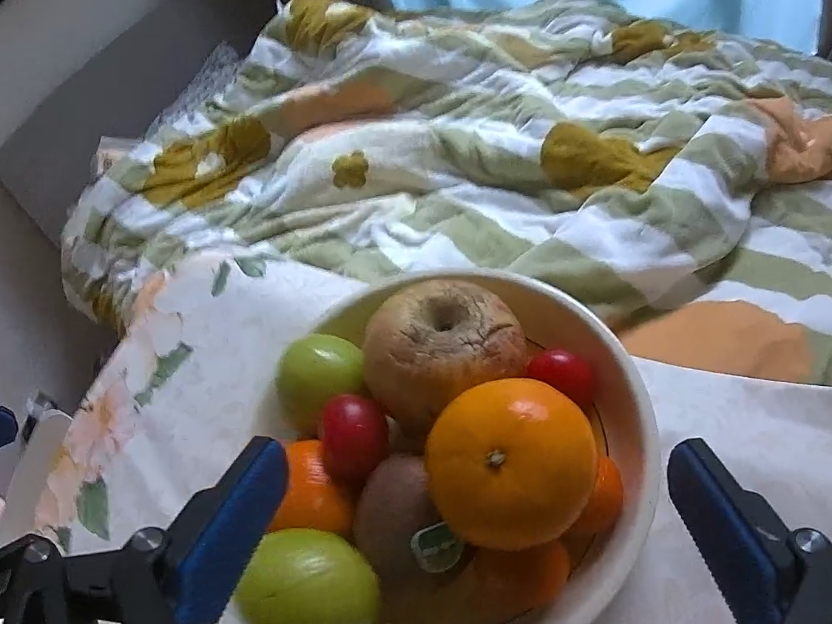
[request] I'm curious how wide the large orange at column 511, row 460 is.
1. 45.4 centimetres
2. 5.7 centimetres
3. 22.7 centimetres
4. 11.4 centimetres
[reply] 2
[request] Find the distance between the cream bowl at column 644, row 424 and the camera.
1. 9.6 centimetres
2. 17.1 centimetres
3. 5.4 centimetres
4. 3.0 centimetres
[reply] 2
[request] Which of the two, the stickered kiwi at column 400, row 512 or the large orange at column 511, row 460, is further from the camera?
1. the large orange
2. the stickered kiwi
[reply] 2
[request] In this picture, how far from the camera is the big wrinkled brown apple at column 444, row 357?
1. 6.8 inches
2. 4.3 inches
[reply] 1
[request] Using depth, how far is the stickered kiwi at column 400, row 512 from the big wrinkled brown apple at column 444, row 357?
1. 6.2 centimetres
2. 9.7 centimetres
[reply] 1
